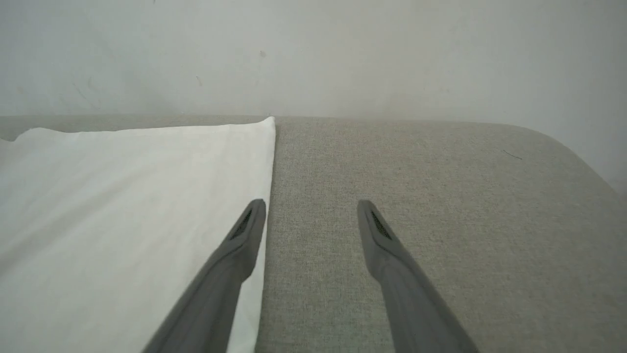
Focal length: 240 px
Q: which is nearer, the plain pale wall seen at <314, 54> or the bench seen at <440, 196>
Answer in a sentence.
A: Looking at the plain pale wall seen at <314, 54> and the bench seen at <440, 196>, the camera sits closer to the bench.
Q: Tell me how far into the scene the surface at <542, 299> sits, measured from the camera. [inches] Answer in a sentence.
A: The depth of the surface at <542, 299> is 5.9 inches.
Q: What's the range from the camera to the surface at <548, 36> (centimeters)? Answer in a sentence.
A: Seen from the camera, the surface at <548, 36> lies at a depth of 33.6 centimeters.
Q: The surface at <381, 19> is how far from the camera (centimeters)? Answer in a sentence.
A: From where the picture was taken, the surface at <381, 19> is about 34.6 centimeters away.
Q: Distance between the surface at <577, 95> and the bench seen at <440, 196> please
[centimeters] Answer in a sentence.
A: The distance of the surface at <577, 95> from the bench seen at <440, 196> is about 41.9 centimeters.
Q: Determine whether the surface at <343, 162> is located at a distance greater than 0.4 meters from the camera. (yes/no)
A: no
